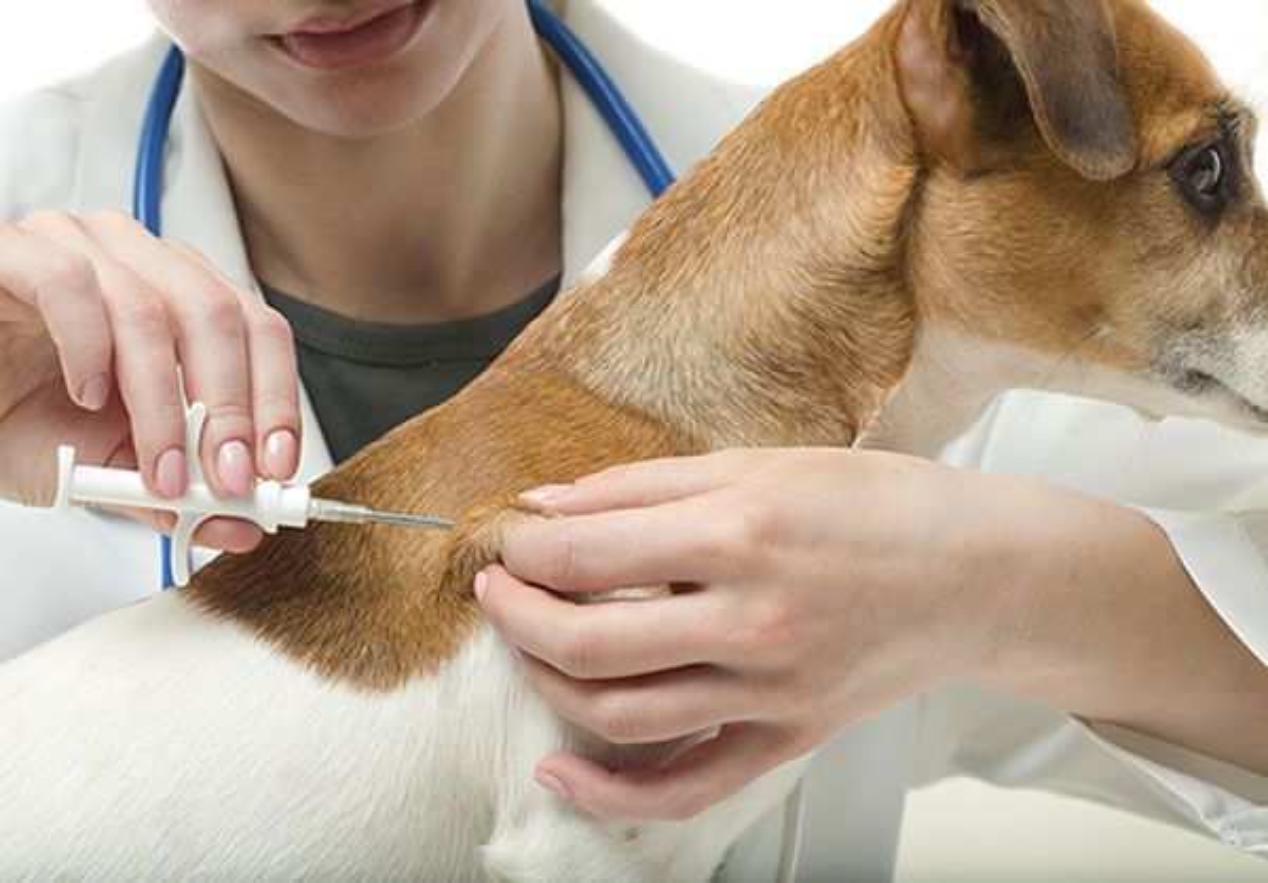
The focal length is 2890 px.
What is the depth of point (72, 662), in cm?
97.5
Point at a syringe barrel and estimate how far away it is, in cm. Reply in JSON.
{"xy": [195, 499], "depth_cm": 92.1}
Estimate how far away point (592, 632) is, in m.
0.90
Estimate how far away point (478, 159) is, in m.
1.20
